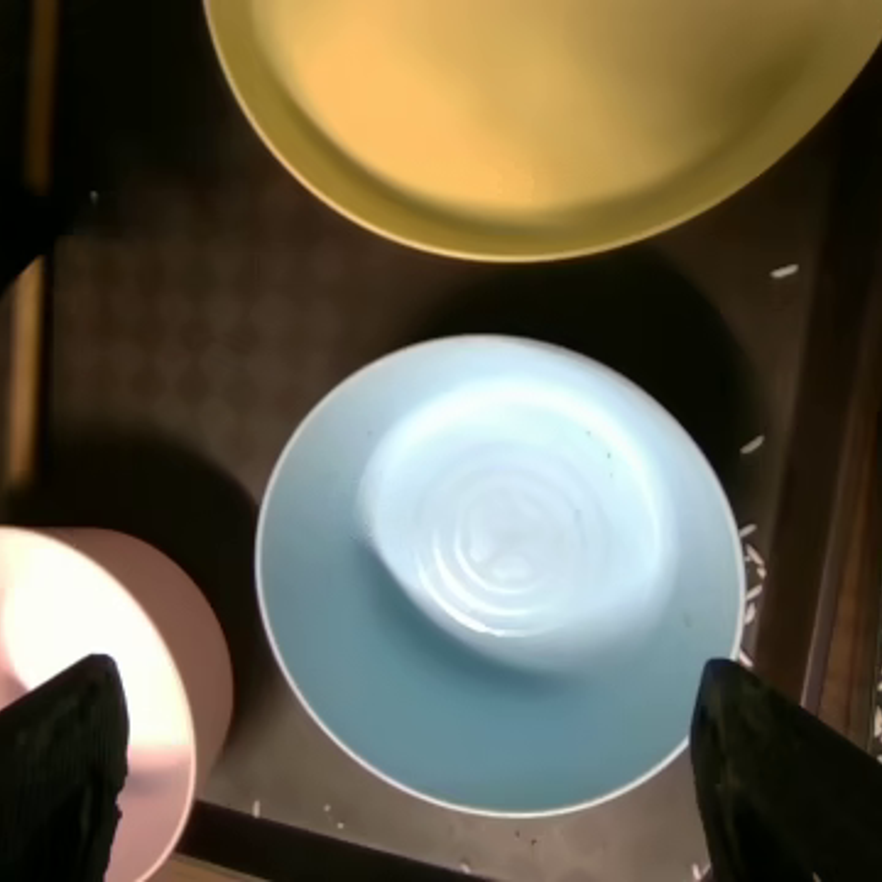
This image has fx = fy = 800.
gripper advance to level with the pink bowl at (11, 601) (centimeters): 16.4
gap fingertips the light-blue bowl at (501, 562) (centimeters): 14.7
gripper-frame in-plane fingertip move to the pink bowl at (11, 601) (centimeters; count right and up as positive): [-14.2, -10.3]
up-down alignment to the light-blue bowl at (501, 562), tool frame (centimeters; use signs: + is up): -6.2
